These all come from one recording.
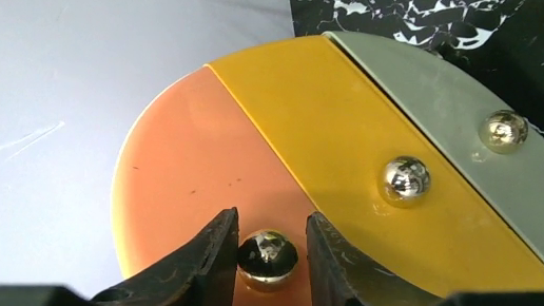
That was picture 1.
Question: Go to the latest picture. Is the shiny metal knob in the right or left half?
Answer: right

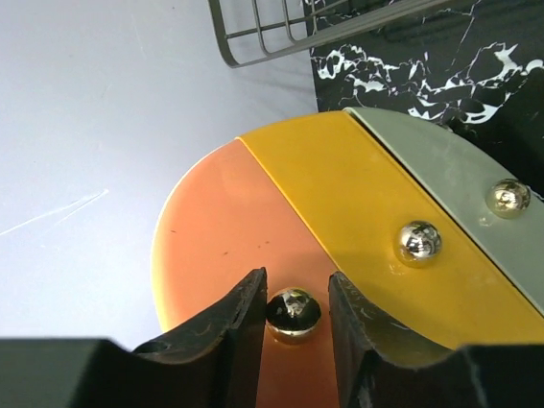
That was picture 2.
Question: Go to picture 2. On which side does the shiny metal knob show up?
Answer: right

